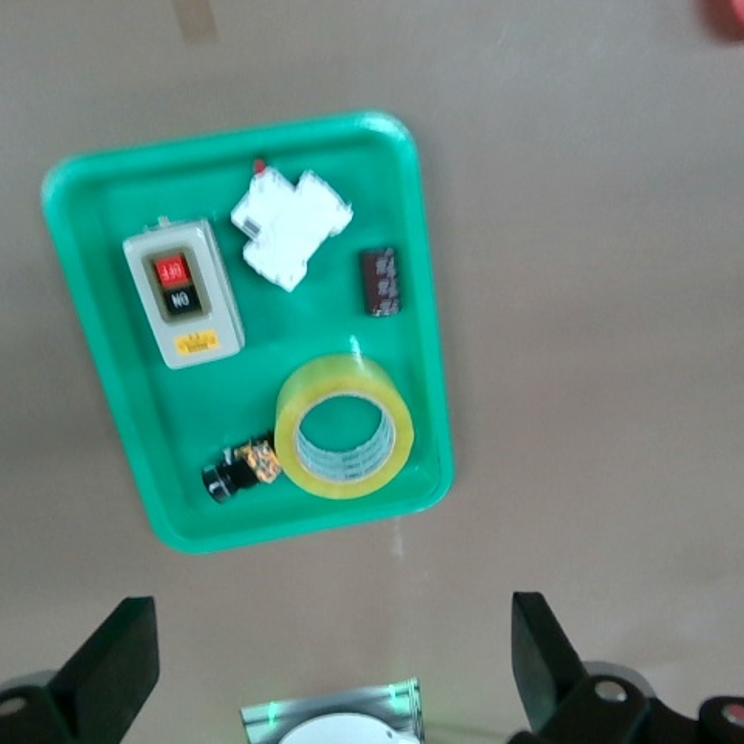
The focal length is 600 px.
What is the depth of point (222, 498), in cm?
50.7
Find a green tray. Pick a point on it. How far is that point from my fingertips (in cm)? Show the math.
Where the fingertips would meet: pixel (337, 605), depth ≈ 16.4 cm
Green tray: pixel (179, 417), depth ≈ 50.8 cm
Forward = object depth − fingertip depth = 50.8 − 16.4 = 34.4 cm
Right of the fingertips ≈ -15.6 cm
Down from the fingertips ≈ -2.9 cm
Straight-line distance = √(forward² + right² + down²) = √(34.4² + (-15.6)² + (-2.9)²) = 37.9 cm
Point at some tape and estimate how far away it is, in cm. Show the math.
Pixel: (330, 473)
Edge pixels: (344, 355), (344, 498)
Size in pixels = 498 − 355 = 143 px
Real size ≈ 11.8 cm
Depth = focal length × real size / size in pixels = 600 × 11.8 / 143 = 49.5 cm
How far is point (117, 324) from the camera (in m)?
0.459
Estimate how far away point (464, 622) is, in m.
0.633
